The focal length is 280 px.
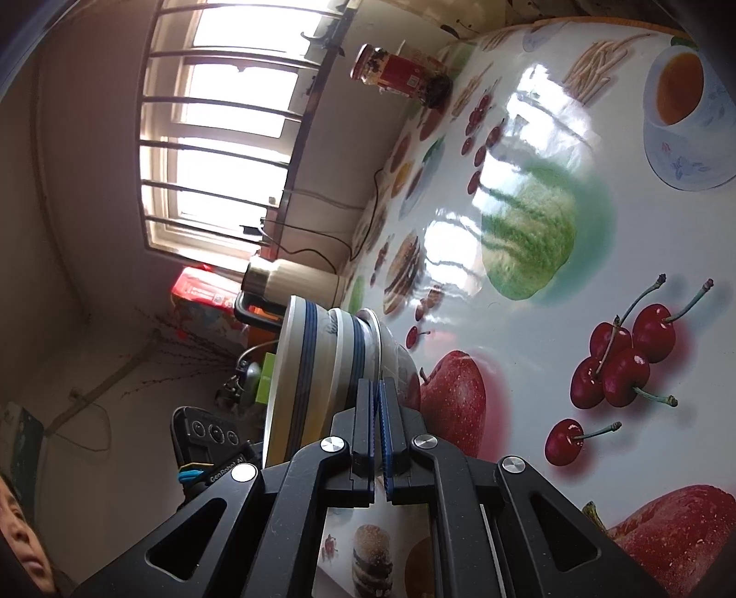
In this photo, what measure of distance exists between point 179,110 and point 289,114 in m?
0.396

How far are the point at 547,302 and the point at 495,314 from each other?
37 millimetres

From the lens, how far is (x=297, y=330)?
5.06 inches

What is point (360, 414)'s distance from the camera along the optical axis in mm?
92

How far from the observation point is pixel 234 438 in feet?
0.880

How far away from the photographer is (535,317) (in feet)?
0.377

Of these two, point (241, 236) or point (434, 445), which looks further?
point (241, 236)

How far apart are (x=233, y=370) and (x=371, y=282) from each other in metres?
0.975

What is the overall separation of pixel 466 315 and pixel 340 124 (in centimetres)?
59.5

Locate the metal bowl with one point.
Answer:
(391, 354)

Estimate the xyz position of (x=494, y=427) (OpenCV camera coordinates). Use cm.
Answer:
(6.2, 5.6, 12.0)

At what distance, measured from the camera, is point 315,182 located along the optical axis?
2.211 feet

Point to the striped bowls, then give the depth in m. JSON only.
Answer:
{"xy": [313, 368], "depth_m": 0.123}

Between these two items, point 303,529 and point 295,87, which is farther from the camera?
point 295,87

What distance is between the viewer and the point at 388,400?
0.331 ft

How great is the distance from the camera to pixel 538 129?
12.4 cm

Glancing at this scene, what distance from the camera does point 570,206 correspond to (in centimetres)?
10.1

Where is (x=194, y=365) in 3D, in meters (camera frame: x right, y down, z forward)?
(-0.835, 0.257, 1.166)

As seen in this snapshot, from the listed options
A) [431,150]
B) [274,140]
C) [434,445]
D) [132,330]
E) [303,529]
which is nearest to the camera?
[303,529]
